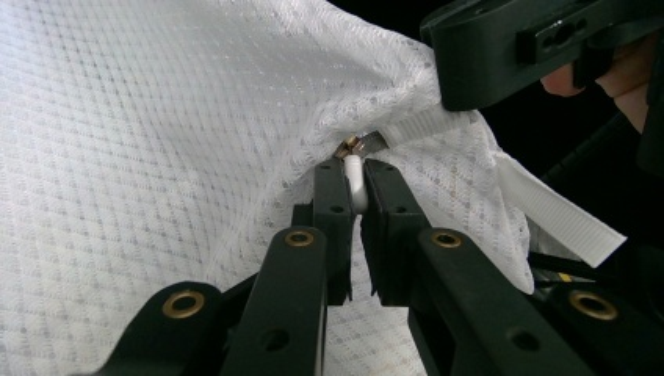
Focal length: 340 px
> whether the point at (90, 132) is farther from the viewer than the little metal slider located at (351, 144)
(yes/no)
yes
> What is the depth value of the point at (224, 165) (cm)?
The picture puts the point at (224, 165) at a depth of 15.5 centimeters.
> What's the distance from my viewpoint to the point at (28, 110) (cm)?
The estimated depth of the point at (28, 110) from the camera is 15.4 centimeters.
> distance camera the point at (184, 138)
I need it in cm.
The distance between the camera and the point at (184, 138) comes out to 16.0 centimeters.
